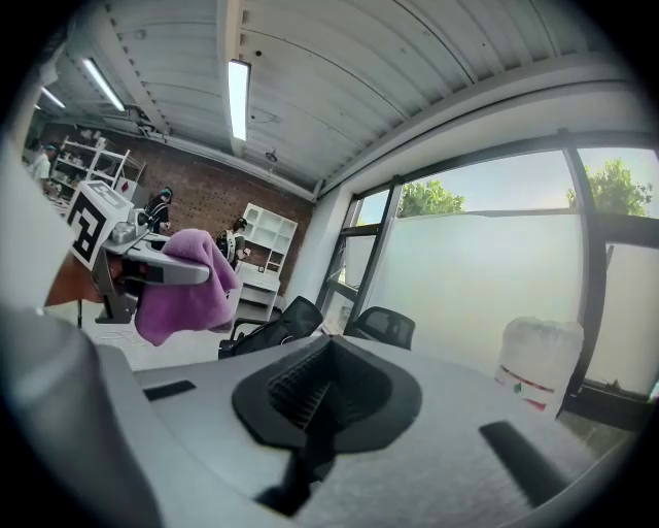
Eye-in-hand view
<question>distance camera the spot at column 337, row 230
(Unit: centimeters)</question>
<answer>It's roughly 243.9 centimeters from the lens.</answer>
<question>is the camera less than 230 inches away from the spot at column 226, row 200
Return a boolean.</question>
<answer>True</answer>
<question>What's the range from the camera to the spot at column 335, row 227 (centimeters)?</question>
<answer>Roughly 241.8 centimeters from the viewpoint.</answer>
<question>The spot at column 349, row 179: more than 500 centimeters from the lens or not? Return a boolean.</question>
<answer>False</answer>
